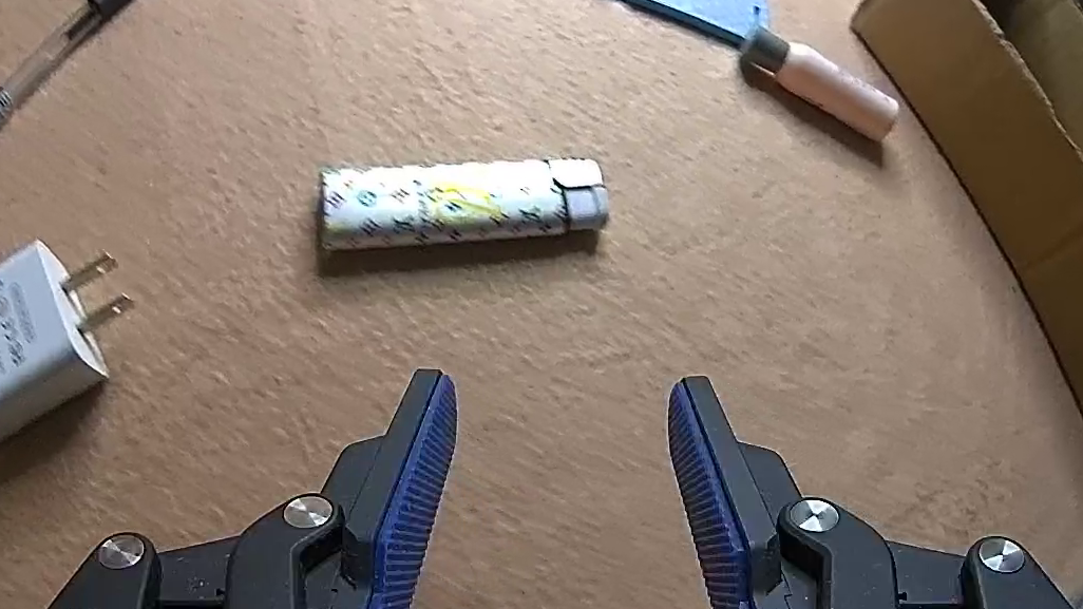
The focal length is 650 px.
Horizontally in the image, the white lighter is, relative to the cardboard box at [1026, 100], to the left.
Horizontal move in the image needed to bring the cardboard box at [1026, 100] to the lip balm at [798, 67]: left.
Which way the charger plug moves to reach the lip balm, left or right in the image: right.
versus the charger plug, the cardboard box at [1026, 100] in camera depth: farther
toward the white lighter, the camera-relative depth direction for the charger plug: farther
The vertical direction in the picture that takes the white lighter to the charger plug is down.
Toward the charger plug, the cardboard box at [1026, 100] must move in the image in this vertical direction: down.
